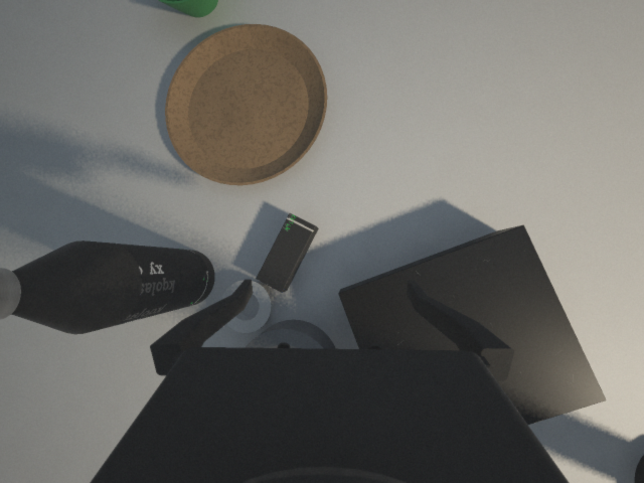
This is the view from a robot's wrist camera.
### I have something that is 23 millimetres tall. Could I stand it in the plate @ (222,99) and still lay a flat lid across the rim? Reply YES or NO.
NO

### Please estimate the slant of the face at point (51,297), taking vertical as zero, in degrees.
29

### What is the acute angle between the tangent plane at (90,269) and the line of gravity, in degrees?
29

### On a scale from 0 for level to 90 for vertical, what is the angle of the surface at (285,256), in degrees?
0

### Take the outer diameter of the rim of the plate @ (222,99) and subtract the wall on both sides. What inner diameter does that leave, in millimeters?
200

